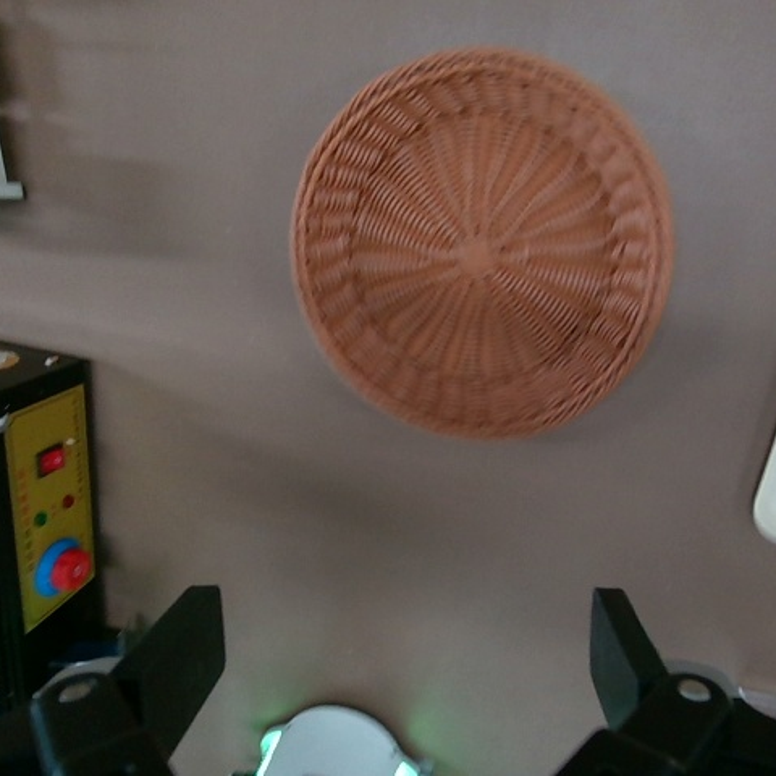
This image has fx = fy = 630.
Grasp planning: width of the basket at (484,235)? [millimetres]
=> 289 mm.
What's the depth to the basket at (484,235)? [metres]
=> 0.515 m.
